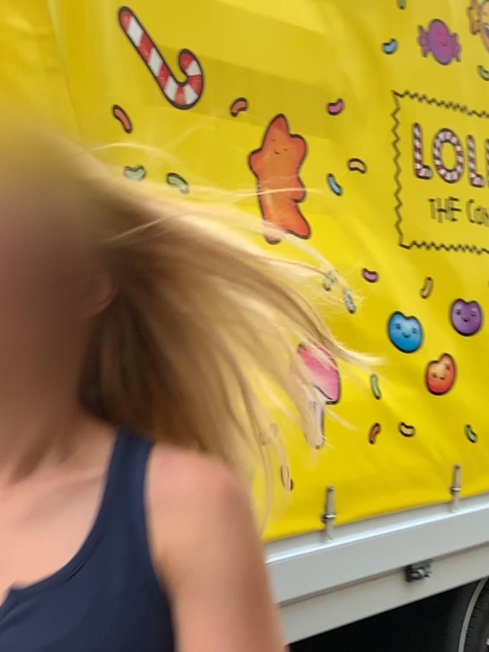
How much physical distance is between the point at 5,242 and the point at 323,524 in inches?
70.5

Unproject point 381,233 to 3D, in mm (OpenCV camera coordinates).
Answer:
(381, -256, 2705)

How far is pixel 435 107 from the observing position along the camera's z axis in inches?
115

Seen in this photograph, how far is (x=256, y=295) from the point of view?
777 mm

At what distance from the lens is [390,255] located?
8.93ft

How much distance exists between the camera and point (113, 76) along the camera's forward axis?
6.76 feet

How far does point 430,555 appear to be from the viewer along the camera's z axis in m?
2.81

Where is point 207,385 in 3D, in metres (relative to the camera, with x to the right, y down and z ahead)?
(-0.03, 0.05, 0.79)

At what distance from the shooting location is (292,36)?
2507 mm

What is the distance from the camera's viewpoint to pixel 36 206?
0.74 m

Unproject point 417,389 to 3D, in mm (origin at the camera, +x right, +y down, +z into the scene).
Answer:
(498, 185, 2762)

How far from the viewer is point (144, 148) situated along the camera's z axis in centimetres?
212

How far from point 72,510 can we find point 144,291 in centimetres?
19

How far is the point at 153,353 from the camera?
2.61 ft
